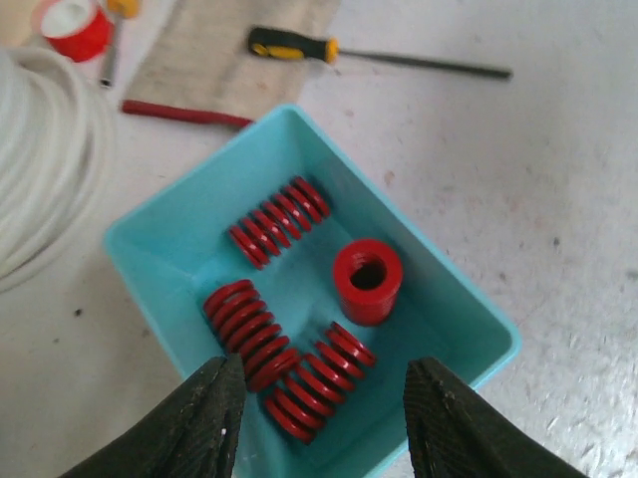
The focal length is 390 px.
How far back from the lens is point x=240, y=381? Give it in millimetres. roughly 99 mm
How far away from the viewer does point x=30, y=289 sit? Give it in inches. roughly 9.6 in
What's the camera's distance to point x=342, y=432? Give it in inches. roughly 7.6 in
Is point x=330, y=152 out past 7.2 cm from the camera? yep
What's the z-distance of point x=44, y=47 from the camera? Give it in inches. roughly 12.3 in
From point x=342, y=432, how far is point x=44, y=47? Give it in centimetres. roughly 36.9 cm
